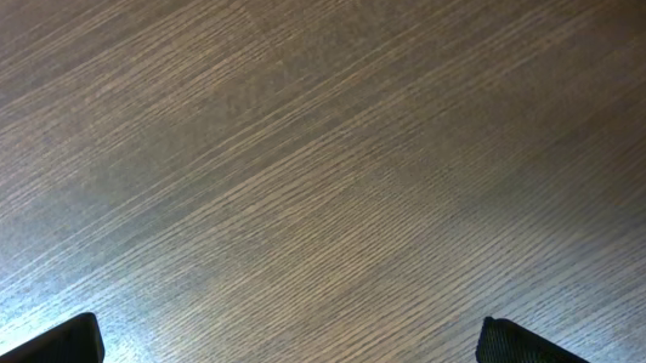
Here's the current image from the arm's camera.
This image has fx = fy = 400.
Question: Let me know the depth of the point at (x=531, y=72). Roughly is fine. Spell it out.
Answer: twenty-five centimetres

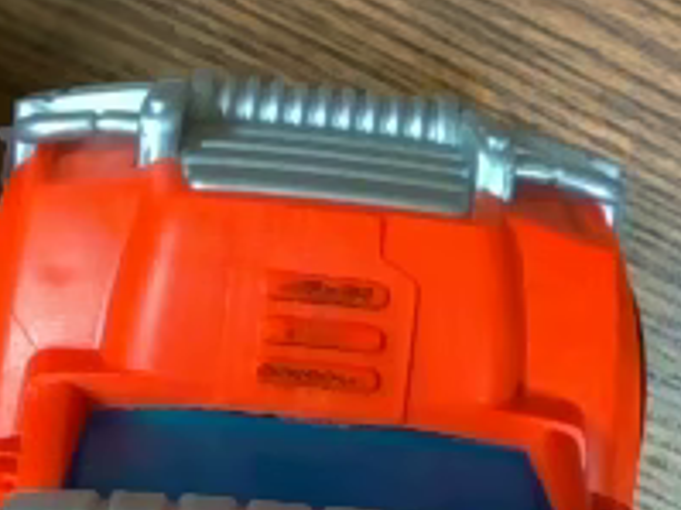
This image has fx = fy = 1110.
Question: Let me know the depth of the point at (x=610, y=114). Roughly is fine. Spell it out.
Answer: twelve centimetres

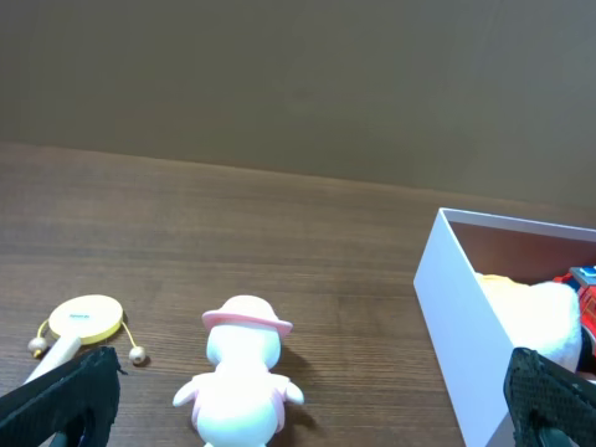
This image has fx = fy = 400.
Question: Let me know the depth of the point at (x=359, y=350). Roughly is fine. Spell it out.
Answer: thirty-three centimetres

